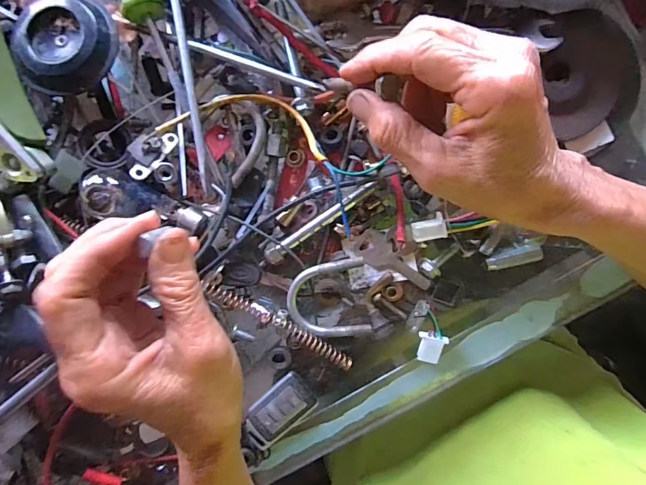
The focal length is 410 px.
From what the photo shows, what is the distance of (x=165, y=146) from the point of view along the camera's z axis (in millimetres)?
277

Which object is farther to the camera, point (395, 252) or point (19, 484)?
point (19, 484)

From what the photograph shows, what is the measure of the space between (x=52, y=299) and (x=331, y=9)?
237 mm

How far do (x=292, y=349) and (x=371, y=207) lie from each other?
0.119m

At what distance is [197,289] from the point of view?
7.71 inches

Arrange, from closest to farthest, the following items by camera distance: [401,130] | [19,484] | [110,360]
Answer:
[110,360], [401,130], [19,484]

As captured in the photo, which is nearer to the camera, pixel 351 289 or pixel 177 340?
pixel 177 340

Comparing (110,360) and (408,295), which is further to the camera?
(408,295)

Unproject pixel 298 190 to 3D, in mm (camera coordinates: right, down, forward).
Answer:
(-18, -38, 297)

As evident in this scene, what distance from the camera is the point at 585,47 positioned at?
264 millimetres

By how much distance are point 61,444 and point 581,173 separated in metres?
0.401

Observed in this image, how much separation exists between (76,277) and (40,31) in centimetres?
18.9

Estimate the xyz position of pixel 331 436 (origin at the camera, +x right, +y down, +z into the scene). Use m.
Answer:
(0.007, 0.150, 0.315)

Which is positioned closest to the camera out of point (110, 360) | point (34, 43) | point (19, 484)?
point (110, 360)

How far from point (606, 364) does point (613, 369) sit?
0.017 m

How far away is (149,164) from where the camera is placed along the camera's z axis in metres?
0.268

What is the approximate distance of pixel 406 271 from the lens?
290mm

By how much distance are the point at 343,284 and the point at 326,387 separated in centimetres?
8.0

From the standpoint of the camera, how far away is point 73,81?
0.864ft

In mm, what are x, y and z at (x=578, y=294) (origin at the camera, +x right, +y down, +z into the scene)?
(181, 37, 288)

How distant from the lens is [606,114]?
26.8 centimetres

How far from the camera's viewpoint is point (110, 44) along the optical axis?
10.32 inches

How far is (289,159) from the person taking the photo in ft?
0.967
